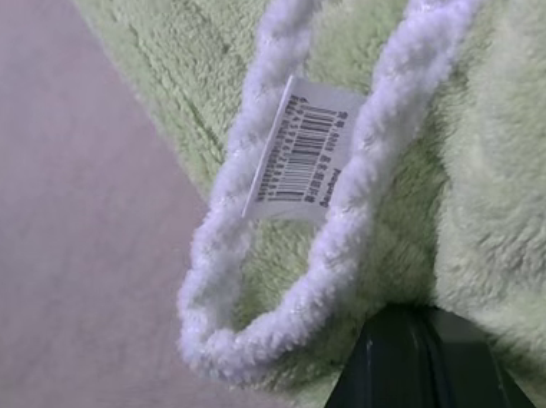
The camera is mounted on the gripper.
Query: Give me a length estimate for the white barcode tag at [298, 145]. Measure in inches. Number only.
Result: 0.8
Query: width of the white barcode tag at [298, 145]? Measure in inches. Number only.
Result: 0.5
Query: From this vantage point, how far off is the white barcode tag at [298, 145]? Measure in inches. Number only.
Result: 3.3
